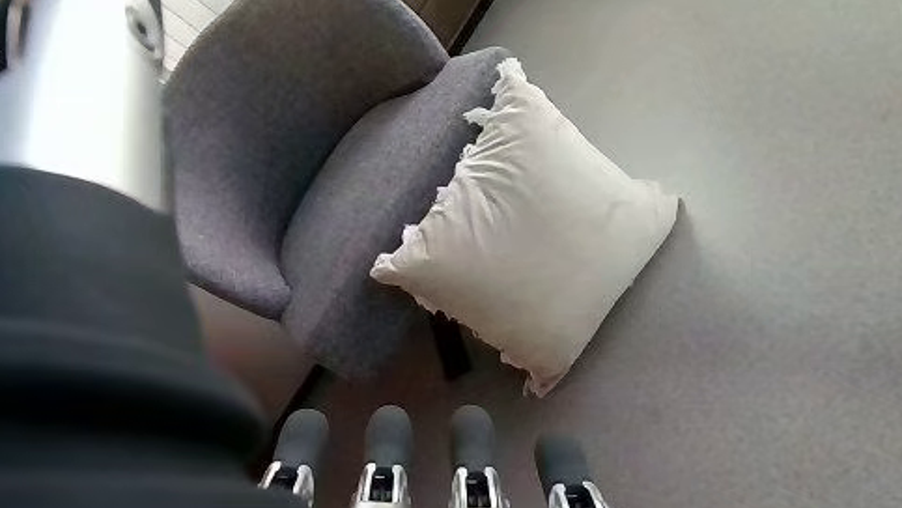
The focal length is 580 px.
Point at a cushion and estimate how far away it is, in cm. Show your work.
Location: (540, 232)
Endpoints: (459, 321), (589, 143)
Size in the image = √((589 - 459)² + (321 - 143)²) = 220 px
True size ≈ 37.1 cm
Depth = focal length · true size / size in the image = 580 · 37.1 / 220 = 97.8 cm
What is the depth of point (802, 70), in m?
1.062
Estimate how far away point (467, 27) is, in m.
2.504
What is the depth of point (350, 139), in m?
1.432
